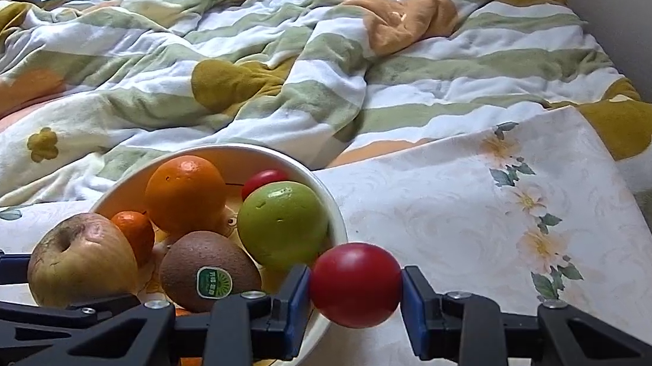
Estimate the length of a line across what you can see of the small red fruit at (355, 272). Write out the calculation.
Physical size ≈ 2.6 cm
Edge pixels: (355, 243), (355, 327)
Apparent size = 327 - 243 = 84 px
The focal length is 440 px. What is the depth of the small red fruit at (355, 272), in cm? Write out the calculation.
Depth = focal length · physical size / apparent size = 440 · 2.6 / 84 = 13.6 cm
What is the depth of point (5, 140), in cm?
62.7
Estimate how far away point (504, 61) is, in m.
0.74
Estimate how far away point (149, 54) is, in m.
0.78
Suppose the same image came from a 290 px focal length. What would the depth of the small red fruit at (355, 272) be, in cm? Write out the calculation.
Depth = focal length · physical size / apparent size = 290 · 2.6 / 84 = 9.0 cm
